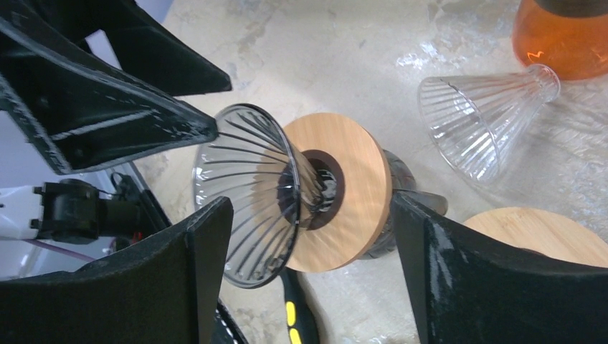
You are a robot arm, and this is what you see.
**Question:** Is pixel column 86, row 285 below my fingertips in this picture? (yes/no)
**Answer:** Yes.

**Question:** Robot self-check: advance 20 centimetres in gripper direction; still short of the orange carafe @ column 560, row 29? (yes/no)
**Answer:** No.

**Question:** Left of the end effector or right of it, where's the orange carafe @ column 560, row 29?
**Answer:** Right.

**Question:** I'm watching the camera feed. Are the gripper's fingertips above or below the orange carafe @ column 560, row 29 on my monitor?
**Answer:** Below.

